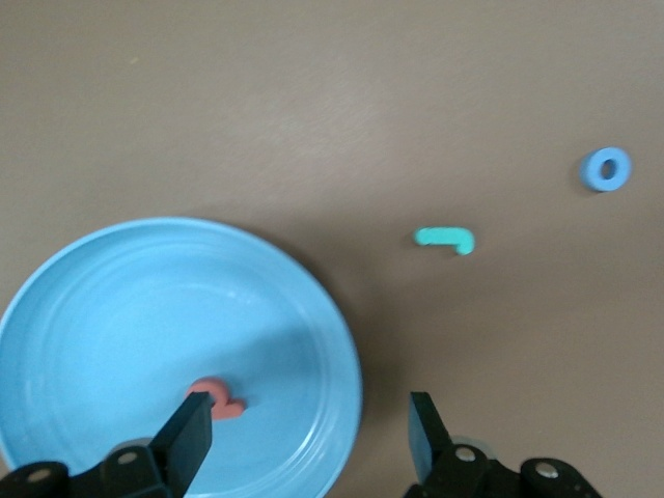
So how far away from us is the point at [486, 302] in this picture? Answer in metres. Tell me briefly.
The distance between the lens and the point at [486, 302] is 0.243 m.
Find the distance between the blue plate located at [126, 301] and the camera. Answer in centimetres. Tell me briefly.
From the viewpoint of this photo, the blue plate located at [126, 301] is 22.4 cm away.
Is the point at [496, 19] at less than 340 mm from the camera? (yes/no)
yes
